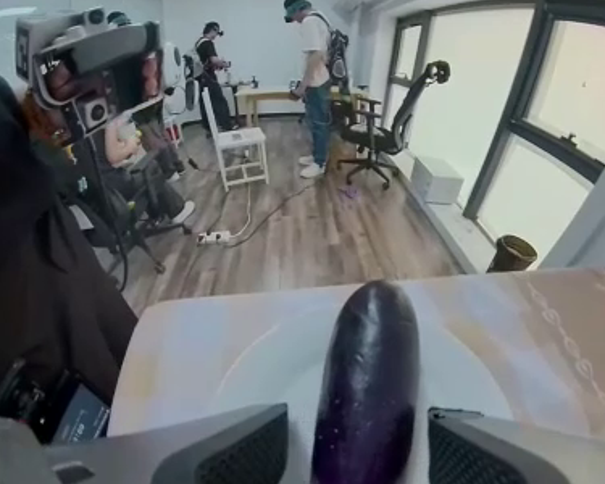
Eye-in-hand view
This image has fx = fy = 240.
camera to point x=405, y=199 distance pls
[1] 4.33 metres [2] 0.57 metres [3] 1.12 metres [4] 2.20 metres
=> 4
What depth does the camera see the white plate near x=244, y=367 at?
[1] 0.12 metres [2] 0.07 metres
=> 1
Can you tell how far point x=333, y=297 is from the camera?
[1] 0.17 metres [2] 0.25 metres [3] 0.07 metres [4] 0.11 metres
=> 1
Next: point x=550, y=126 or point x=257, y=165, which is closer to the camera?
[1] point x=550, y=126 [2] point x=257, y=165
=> 1
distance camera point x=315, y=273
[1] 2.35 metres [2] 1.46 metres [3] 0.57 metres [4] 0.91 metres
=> 2
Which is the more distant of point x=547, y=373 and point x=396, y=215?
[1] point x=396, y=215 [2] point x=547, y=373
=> 1
